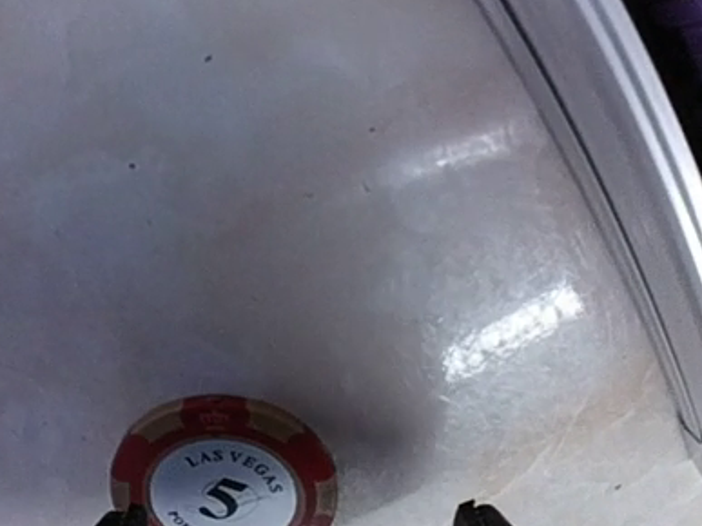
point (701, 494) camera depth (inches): 4.9
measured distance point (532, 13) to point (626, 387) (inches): 2.9
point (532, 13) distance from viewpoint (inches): 2.7
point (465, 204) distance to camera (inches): 3.8
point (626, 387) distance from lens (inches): 4.4
